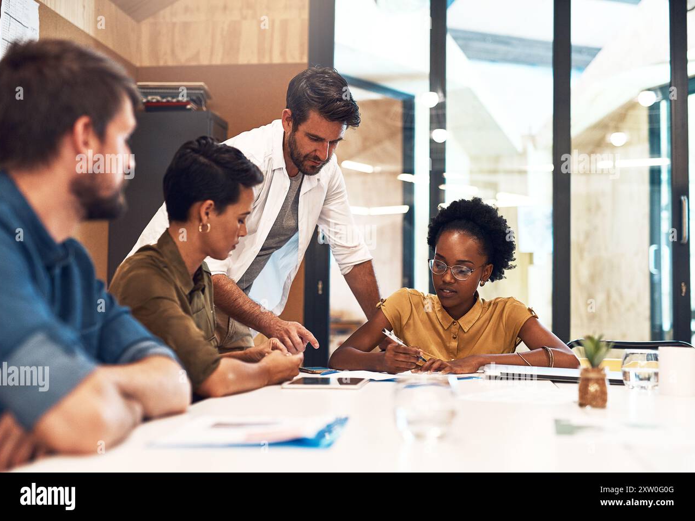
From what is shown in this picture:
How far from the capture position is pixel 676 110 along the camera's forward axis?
405 centimetres

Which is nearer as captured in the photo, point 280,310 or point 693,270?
point 280,310

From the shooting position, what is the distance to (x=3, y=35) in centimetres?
282

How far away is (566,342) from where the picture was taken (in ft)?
13.3

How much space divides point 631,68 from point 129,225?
10.6ft

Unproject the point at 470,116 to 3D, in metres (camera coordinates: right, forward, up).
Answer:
(0.79, 4.16, 0.92)

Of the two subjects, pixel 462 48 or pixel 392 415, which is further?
pixel 462 48

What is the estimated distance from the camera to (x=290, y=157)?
257 cm

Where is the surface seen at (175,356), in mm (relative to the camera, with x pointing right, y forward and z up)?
(-333, 1263, -185)

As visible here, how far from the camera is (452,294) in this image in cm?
235

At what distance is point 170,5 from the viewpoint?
4151 millimetres

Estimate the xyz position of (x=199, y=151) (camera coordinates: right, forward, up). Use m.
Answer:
(-0.39, 1.70, 0.28)

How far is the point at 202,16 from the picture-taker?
4132mm

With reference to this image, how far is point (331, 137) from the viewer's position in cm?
243

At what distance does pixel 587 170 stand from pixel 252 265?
247 centimetres

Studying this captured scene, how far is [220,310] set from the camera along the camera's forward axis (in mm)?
2293

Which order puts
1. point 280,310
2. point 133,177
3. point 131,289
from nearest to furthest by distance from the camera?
point 131,289
point 280,310
point 133,177

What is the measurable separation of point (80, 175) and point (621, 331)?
3800 mm

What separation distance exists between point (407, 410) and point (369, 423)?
0.55 ft

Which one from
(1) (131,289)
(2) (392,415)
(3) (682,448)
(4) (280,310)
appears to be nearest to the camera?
(3) (682,448)

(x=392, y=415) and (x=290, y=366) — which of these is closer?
(x=392, y=415)

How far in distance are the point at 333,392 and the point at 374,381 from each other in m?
0.26

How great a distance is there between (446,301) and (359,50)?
235 cm
